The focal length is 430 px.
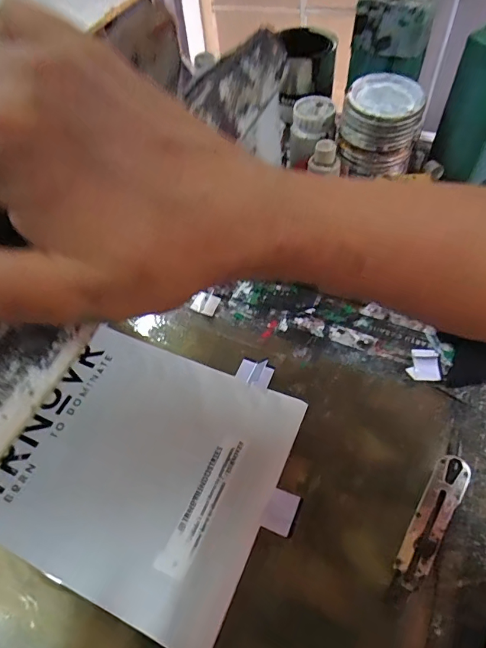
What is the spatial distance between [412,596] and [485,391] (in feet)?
0.738

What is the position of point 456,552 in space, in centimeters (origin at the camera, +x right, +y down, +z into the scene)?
(19.1, 20.5, 38.5)

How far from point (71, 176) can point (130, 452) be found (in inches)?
14.74

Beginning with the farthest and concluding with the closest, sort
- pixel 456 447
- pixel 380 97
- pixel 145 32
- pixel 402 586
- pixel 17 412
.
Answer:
pixel 380 97, pixel 456 447, pixel 402 586, pixel 145 32, pixel 17 412

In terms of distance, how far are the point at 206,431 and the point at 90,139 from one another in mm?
378

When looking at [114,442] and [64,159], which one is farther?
[114,442]

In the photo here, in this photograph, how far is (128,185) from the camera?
0.135 meters

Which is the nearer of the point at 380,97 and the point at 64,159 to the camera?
the point at 64,159

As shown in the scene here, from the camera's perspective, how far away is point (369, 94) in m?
0.590

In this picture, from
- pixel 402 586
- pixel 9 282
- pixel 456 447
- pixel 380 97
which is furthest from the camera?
pixel 380 97

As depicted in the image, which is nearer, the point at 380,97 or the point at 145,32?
the point at 145,32

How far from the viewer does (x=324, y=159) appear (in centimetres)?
57.8

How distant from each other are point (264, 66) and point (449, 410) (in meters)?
0.383

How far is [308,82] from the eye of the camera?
63.4cm

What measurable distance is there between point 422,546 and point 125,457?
0.972ft

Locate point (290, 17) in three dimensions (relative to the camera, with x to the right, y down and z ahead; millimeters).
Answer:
(204, -1316, 1844)

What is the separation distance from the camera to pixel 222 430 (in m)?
0.466

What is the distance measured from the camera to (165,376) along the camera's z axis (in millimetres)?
489

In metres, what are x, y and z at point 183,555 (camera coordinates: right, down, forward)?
(-0.055, 0.215, 0.400)

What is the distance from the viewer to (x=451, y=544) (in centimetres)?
38.8

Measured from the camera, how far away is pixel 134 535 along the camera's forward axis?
41.1 centimetres

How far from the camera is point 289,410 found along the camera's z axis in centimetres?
47.0

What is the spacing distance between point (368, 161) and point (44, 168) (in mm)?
570
